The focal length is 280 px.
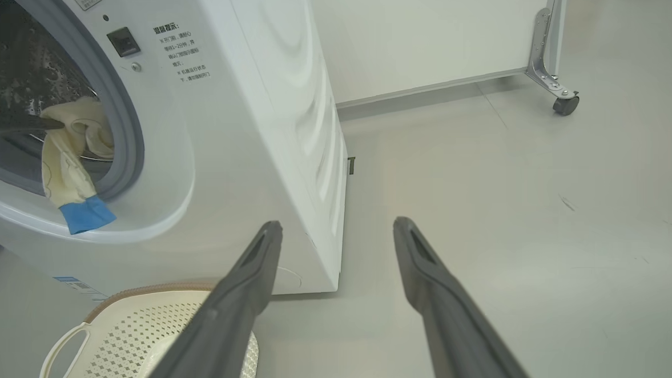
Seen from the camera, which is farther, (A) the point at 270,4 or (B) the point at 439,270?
(A) the point at 270,4

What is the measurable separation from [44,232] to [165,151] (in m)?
0.315

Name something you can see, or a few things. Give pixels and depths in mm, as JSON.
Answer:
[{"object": "clothes", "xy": [71, 157], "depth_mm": 354}, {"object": "washing machine", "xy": [247, 100], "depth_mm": 260}, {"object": "caster wheel", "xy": [564, 103], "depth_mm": 734}]

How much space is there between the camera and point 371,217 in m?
0.653

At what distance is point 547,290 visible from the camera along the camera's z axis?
0.448m

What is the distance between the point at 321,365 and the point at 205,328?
0.460 meters

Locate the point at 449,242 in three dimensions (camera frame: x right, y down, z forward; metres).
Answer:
(0.222, 0.107, 0.554)

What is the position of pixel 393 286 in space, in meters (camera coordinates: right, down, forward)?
(0.104, 0.180, 0.516)

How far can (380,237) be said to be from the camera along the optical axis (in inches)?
23.79

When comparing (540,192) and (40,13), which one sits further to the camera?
(540,192)

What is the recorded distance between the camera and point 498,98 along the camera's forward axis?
2.915 ft

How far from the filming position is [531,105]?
0.818 m

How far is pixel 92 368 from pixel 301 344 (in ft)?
1.115

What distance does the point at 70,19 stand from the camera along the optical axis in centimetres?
23.3

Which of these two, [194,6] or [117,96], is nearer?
[194,6]

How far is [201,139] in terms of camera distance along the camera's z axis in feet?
0.948

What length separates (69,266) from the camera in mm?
515

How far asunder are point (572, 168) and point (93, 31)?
0.832 m
